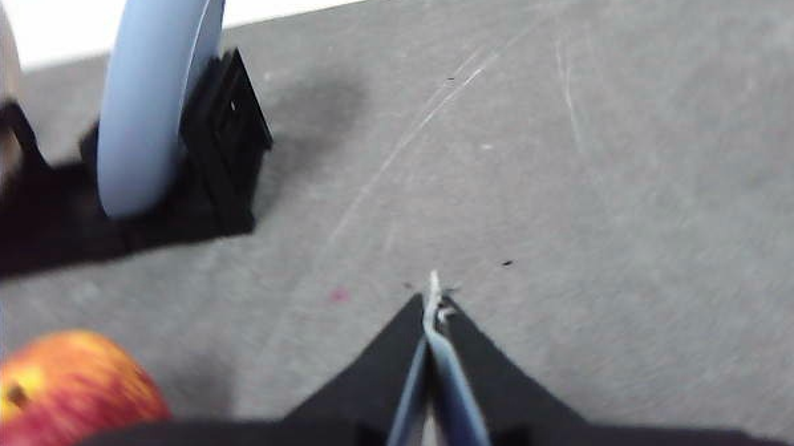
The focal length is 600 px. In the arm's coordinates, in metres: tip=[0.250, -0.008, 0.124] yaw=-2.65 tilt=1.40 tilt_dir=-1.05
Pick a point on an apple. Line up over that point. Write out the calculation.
Apple: pixel (72, 386)
Spot straight below the gripper: below the image
Error right in the image ≈ -0.132 m
Error up in the image ≈ 0.039 m
Image right, in the arm's axes = (cos(yaw), sin(yaw)) = (cos(-2.65), sin(-2.65)) = (-0.882, -0.472)
Image up, in the arm's axes = (-sin(yaw), cos(yaw)) = (0.472, -0.882)
Move = error right × image right + error up × image up = -0.132 × (-0.882, -0.472) + 0.039 × (0.472, -0.882) = (0.135, 0.028) m
Goal = tip + move = (0.250, -0.008) + (0.135, 0.028) = (0.385, 0.020) m
Distance to move = √(0.135² + 0.028²) = 0.138 m
Lined up before the move (within 0.02 m)? 0.138 ≥ 0.02, so no
